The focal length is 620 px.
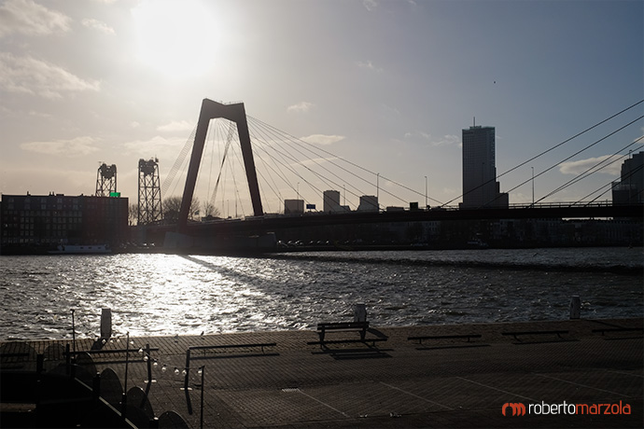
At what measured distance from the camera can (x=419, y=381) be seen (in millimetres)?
14797

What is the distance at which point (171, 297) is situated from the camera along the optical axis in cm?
4719

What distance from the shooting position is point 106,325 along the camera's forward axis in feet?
70.5

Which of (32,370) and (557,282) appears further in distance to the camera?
(557,282)

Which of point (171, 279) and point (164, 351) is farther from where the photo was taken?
point (171, 279)

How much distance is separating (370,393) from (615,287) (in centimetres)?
4644

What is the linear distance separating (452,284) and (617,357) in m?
38.9

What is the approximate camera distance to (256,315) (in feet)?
117

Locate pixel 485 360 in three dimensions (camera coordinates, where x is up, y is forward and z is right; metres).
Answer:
(-4.11, 17.45, 4.61)

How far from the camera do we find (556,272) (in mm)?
72500

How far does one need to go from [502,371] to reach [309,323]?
1716 centimetres

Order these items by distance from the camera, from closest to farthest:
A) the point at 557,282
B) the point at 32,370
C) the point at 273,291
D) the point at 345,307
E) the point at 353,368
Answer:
the point at 32,370 < the point at 353,368 < the point at 345,307 < the point at 273,291 < the point at 557,282

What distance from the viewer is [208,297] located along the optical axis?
46.9 metres

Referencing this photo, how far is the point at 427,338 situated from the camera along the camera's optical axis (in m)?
20.2

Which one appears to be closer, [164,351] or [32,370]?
[32,370]

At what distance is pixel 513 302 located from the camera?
4188cm

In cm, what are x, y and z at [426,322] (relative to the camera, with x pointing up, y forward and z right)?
(-559, 3216, 540)

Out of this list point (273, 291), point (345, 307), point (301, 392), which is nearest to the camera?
point (301, 392)

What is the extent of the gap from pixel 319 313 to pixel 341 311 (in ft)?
6.05

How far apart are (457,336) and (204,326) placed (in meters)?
14.9

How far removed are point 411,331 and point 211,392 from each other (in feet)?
34.8

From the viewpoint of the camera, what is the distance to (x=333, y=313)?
36219 mm

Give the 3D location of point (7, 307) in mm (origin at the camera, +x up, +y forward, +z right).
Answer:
(-5877, 39250, -19876)
